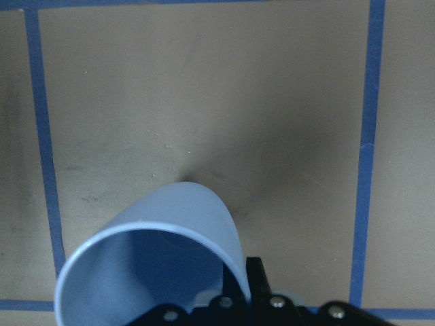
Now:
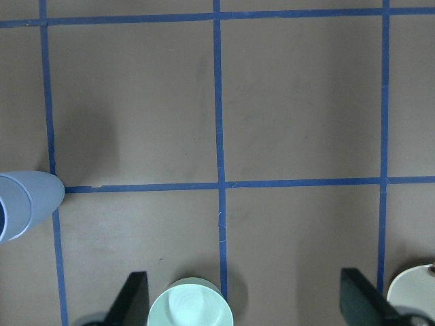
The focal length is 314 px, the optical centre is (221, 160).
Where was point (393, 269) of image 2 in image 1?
out of view
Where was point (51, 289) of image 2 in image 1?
out of view
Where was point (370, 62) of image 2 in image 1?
[340, 98]
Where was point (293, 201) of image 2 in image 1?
out of view
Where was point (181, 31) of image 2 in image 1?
out of view
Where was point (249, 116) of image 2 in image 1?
[106, 194]
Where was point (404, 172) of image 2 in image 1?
[395, 301]
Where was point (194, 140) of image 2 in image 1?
[13, 232]
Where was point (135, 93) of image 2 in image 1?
out of view
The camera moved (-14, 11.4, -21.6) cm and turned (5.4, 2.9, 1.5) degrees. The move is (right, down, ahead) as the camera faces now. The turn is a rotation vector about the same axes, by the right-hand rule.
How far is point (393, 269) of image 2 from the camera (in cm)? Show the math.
Same point in image 1: out of view, so can't triangulate
Estimated depth ≈ 47.3 cm
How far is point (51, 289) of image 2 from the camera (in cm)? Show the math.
Same point in image 1: out of view, so can't triangulate
Estimated depth ≈ 47.5 cm
